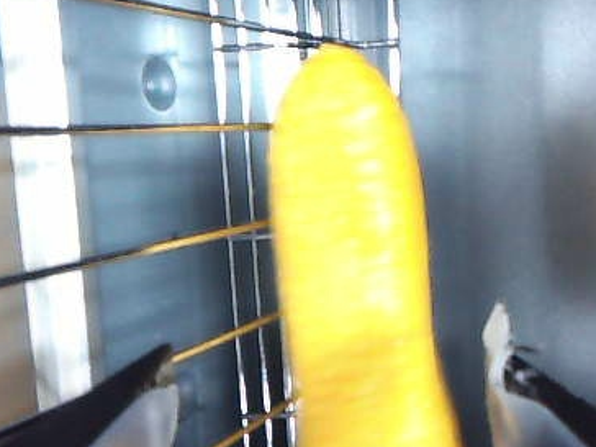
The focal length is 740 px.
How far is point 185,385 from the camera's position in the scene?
0.275 meters

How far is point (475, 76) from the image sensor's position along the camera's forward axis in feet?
1.090

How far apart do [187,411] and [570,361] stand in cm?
17.3

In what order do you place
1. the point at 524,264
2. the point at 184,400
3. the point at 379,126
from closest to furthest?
the point at 379,126 → the point at 184,400 → the point at 524,264

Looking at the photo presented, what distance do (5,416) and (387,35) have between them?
225 millimetres

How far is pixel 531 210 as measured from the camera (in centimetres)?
32.8

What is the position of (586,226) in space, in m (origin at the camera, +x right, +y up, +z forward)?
(0.127, -0.001, 0.318)

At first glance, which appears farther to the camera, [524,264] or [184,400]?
[524,264]

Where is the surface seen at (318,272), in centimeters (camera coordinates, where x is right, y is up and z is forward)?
(0.4, -0.8, 12.7)

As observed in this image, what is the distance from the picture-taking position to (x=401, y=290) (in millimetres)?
127

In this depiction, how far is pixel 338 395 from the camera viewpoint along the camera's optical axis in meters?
0.129

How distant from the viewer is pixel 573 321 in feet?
1.072

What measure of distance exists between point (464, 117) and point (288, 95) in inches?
8.86

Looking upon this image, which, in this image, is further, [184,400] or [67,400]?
[184,400]

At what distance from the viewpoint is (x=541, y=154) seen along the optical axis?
32.3cm

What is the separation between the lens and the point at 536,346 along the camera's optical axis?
1.103ft

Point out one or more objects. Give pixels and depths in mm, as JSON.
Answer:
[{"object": "corn", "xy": [365, 354], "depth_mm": 127}]

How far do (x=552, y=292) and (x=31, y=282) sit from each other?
22.3 centimetres
